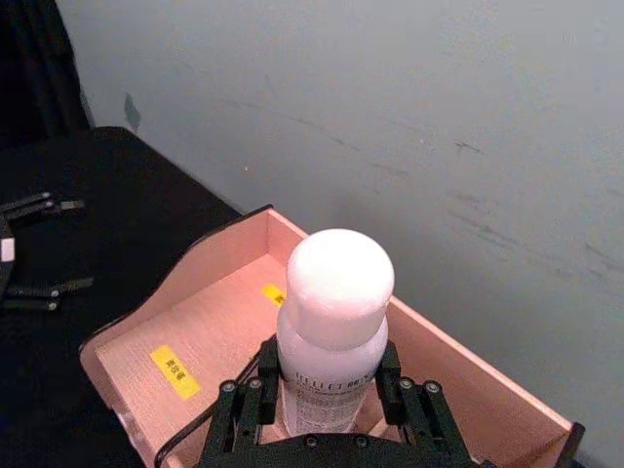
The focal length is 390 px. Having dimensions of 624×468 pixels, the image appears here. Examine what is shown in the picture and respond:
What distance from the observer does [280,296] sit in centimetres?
34.4

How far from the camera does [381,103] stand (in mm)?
326

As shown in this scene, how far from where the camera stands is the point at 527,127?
10.00 inches

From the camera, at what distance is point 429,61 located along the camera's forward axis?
28.1cm

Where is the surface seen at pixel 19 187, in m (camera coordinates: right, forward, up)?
(-0.443, 0.582, 0.071)

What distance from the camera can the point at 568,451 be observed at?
20.1 cm

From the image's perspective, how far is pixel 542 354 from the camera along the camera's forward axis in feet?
1.059

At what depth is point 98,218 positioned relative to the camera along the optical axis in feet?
1.774

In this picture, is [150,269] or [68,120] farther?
[68,120]

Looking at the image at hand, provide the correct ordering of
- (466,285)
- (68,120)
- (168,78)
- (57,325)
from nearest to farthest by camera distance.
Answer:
(466,285)
(57,325)
(168,78)
(68,120)

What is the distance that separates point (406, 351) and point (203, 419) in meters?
0.151

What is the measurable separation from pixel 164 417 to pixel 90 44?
0.730 m

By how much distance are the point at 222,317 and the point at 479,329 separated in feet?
0.774

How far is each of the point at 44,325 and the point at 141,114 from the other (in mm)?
427

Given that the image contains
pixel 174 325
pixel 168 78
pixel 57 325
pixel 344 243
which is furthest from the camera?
pixel 168 78

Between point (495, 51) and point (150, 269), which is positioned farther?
point (150, 269)

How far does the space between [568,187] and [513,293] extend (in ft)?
0.339

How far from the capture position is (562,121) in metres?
0.239

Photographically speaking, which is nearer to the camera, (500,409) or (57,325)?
(500,409)

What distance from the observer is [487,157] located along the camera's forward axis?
0.925 feet

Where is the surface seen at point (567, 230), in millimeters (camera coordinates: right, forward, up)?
(180, 265, 2)

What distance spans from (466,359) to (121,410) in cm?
28.9

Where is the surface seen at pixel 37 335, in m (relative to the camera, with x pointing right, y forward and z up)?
(-0.278, 0.388, -0.104)
